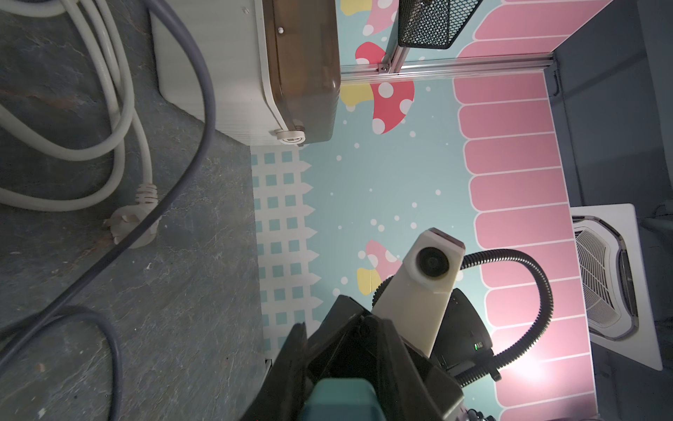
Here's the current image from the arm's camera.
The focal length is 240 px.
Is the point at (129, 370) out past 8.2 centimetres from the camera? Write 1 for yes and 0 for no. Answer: 1
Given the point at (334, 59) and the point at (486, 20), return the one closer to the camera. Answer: the point at (334, 59)
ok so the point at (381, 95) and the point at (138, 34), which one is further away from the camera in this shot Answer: the point at (381, 95)
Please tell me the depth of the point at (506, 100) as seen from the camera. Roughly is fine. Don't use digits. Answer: seventy-two centimetres
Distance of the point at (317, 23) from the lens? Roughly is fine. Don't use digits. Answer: twenty-eight centimetres
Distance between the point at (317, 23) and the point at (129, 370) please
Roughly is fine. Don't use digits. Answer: thirty-eight centimetres
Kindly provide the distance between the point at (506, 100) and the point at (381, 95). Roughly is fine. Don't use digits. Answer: thirty-nine centimetres
